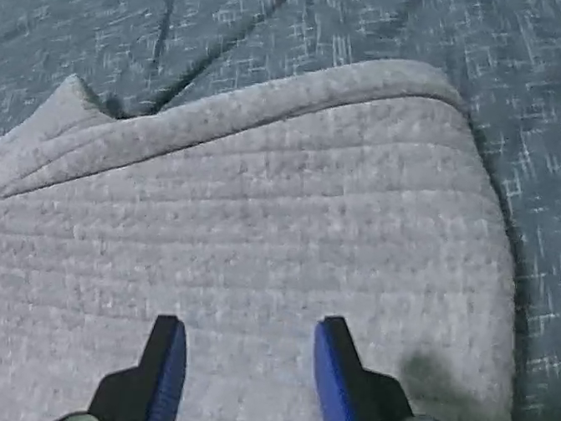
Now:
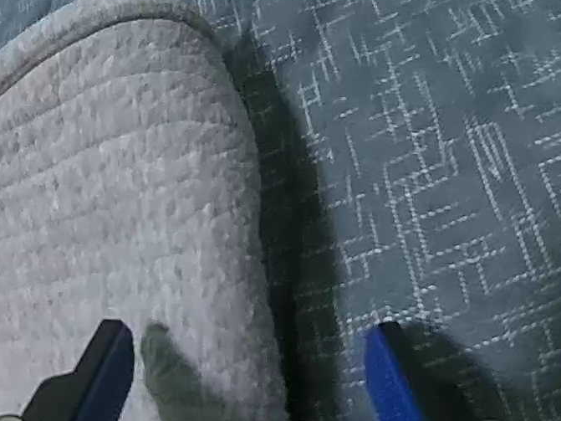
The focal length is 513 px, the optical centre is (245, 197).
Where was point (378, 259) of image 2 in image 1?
[551, 322]
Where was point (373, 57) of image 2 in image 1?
[560, 170]
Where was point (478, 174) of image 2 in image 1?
out of view
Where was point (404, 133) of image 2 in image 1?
out of view
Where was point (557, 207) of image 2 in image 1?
out of view
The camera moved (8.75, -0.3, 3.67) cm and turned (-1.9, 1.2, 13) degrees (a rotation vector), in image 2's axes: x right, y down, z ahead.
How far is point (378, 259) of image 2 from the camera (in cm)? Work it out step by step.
In image 1: (551, 322)
Lens distortion: too large to triangulate
Estimated depth ≈ 13.8 cm
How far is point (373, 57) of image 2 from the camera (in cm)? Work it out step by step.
In image 1: (560, 170)
Lens distortion: too large to triangulate
Estimated depth ≈ 16.3 cm
